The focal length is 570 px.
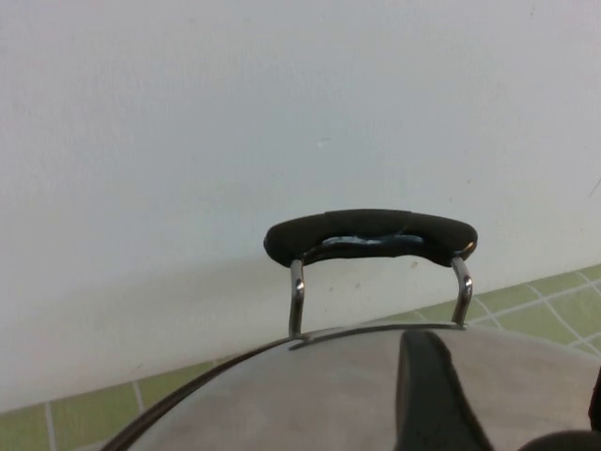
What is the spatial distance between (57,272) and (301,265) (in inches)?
5.97

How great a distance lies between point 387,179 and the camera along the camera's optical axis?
0.340 meters

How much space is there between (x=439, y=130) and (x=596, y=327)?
0.202 m

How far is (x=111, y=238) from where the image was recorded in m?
0.297

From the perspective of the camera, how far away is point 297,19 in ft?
0.873

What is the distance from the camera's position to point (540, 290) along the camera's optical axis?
1.451 ft

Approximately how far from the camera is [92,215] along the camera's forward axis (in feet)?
0.936

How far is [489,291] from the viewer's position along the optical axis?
1.444 feet

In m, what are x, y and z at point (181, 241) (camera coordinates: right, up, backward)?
(-0.064, -0.004, -0.313)

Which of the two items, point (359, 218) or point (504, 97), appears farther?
point (504, 97)

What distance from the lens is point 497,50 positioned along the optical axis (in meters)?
0.316

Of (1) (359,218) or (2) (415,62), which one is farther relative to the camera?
(2) (415,62)

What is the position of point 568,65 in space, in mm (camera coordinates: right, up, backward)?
(161, 100, -340)

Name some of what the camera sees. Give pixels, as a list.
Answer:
- lid [320,391]

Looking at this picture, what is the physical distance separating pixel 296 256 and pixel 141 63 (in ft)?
0.377

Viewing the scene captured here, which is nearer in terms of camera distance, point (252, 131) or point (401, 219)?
point (401, 219)

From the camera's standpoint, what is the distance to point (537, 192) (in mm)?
394

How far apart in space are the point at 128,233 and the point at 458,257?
171 millimetres
